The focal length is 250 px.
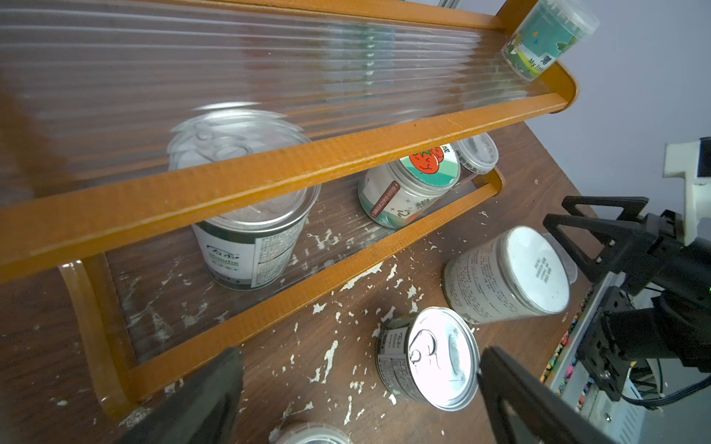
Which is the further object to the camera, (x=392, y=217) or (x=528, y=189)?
(x=528, y=189)

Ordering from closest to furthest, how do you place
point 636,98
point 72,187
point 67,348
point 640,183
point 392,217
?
point 72,187 → point 67,348 → point 392,217 → point 636,98 → point 640,183

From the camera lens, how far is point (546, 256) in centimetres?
26.0

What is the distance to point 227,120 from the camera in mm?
127

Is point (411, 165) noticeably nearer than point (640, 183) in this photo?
Yes

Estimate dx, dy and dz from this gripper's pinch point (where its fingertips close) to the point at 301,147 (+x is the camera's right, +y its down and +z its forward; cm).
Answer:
(-2.9, -8.4, 2.9)

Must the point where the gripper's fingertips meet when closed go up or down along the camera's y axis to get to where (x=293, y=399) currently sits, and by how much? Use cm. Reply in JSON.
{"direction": "down", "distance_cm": 9.2}

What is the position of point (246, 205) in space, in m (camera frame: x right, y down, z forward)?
(-0.047, -0.005, 0.104)

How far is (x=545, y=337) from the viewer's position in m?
0.349

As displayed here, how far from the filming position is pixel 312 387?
0.219m

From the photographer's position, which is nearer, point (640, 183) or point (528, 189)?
point (528, 189)

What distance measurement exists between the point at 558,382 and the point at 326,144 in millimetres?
417

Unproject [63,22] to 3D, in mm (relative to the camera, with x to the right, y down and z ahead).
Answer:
(-130, -81, 110)

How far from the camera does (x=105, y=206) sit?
82mm

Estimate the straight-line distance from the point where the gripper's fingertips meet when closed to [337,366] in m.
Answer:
0.160

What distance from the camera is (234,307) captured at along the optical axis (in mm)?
214

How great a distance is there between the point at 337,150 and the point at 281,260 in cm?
9.6

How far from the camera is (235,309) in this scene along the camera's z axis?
213 millimetres

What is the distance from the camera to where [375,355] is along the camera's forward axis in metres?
0.248

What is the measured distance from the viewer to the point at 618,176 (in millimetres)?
543

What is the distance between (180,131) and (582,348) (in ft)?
1.702

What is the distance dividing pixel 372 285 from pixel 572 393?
0.306m

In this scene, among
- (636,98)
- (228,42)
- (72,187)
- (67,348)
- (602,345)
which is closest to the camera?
(72,187)

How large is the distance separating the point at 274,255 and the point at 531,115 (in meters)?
0.276

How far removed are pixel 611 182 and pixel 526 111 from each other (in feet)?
1.671

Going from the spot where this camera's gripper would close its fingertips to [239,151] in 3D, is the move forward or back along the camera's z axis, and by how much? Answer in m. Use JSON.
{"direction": "forward", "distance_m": 0.028}

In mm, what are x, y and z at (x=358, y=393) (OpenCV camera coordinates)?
(0, 152, 231)
